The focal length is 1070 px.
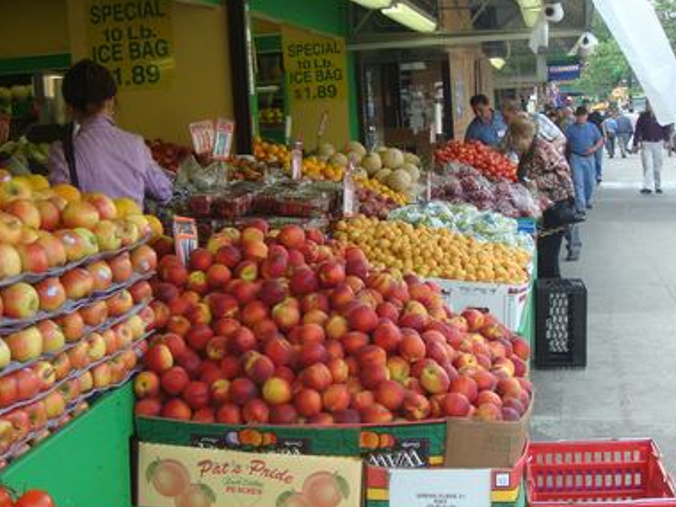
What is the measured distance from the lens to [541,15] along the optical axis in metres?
11.1

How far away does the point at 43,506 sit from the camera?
7.95 feet

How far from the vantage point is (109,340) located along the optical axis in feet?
12.2

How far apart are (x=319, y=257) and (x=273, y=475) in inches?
52.0

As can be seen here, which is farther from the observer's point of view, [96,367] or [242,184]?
[242,184]

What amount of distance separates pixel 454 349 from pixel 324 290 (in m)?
0.59

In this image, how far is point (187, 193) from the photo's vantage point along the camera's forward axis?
21.9 ft

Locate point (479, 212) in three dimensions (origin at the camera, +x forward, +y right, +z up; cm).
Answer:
(862, 115, 33)

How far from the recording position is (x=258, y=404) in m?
3.80

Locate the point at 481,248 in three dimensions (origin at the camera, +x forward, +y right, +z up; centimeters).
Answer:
(669, 90, 3)

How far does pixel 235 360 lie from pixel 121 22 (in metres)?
6.45

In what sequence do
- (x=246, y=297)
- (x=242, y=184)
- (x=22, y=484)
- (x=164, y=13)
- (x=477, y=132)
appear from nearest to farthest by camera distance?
(x=22, y=484)
(x=246, y=297)
(x=242, y=184)
(x=164, y=13)
(x=477, y=132)

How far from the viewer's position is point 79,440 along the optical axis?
134 inches

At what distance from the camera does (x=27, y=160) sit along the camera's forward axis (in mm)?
8408

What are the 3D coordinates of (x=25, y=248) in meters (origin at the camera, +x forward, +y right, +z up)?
(3.22, -0.94, 0.02)

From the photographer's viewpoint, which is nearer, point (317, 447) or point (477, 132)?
point (317, 447)

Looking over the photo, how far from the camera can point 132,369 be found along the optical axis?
3934mm

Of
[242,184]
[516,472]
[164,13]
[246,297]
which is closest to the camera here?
[516,472]

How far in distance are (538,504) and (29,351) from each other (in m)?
1.89

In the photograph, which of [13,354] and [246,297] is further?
[246,297]

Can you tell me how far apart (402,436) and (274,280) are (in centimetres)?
103

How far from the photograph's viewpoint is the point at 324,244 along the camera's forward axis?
521cm

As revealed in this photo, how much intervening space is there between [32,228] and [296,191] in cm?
347
